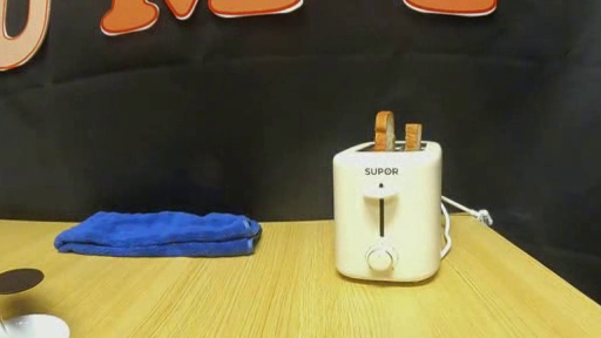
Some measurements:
<question>For the log: distance between the point at x=58, y=163 and the point at x=324, y=235, in millimetres? Return JSON.</question>
<answer>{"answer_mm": 599}</answer>
<question>What distance is the dark coaster from the camera at, in millimetres? Return JSON.</question>
<answer>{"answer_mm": 428}</answer>
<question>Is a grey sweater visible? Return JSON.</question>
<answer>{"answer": false}</answer>
